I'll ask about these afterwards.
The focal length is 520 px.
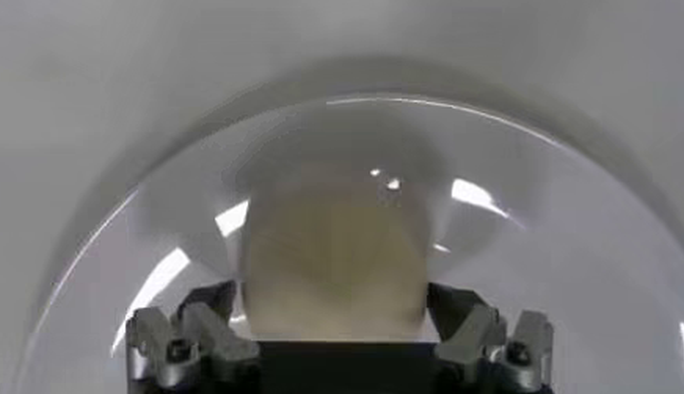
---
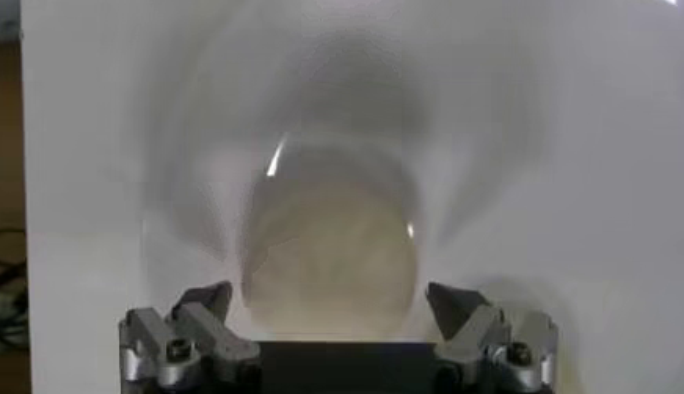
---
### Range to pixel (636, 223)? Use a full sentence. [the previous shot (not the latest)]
The distance from the camera to pixel (636, 223) is 23.4 cm.

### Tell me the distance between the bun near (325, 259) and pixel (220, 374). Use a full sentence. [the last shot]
The real-world distance between the bun near (325, 259) and pixel (220, 374) is approximately 11.0 cm.

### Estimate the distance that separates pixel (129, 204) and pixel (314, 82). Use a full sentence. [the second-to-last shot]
Going straight from pixel (129, 204) to pixel (314, 82) covers 10.1 cm.

